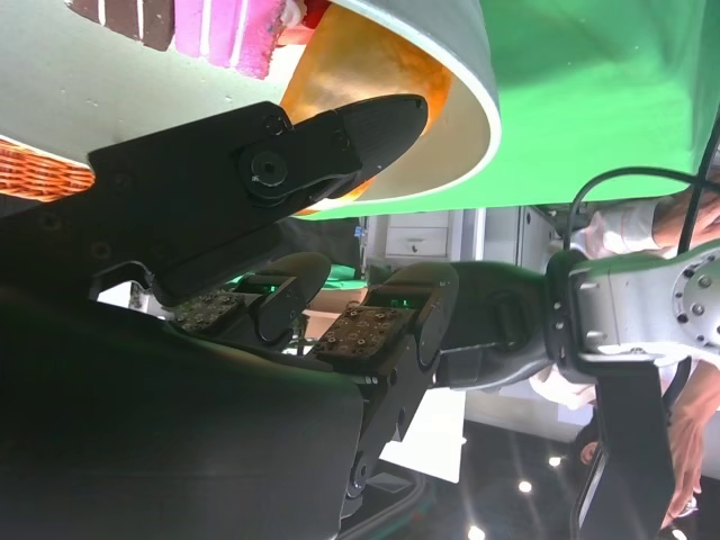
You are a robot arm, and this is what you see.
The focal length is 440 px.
1. Give the depth of the spot at pixel <470, 421> relative to the camera. [meters] Just the number.
4.38
2. Tell me: the spot at pixel <403, 222> or the spot at pixel <478, 488>, which is nearer the camera?
spot at pixel <403, 222>
3. Not the pixel distance, the real one: how far is the spot at pixel <403, 222> from the spot at pixel <151, 101> in meters? Just the number.
2.02
4. What is the depth value of the spot at pixel <151, 101> in meters? Just the number.
0.23
5. Work out how far the spot at pixel <441, 488> is from the camera's viewpoint. [meters] Just the number.
4.16
6. In the actual world, the spot at pixel <451, 518> is how far from the spot at pixel <470, 421> in meters? Just the number.
0.90
7. Compute the depth of the spot at pixel <451, 518> in camera coordinates. [meters] Just the number.
3.94
